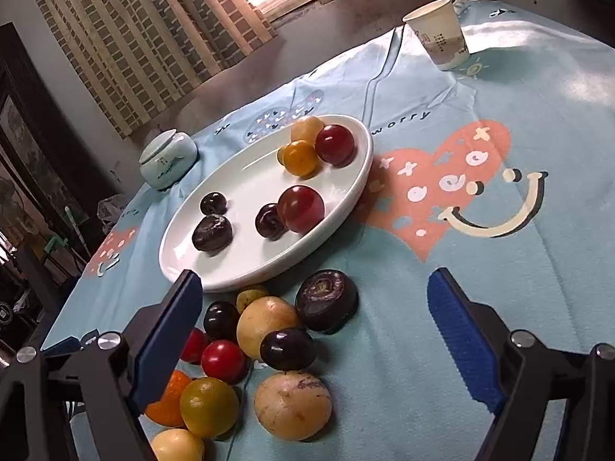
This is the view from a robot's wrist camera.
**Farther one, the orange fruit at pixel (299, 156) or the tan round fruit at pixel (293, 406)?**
the orange fruit

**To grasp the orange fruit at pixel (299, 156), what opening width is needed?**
3.5 centimetres

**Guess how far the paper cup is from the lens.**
34.8 centimetres

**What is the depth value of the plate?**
41.8 centimetres

